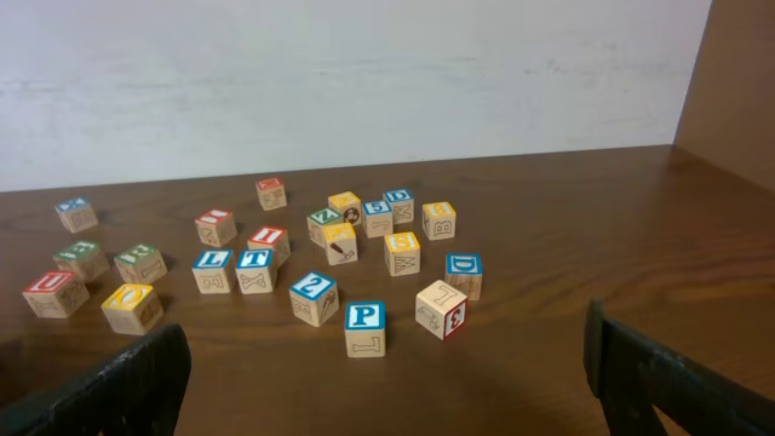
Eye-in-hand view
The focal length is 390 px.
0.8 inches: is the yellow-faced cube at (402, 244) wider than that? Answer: Yes
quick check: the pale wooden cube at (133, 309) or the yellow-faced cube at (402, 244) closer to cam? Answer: pale wooden cube
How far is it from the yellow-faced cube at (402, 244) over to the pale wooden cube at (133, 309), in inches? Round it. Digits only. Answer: 9
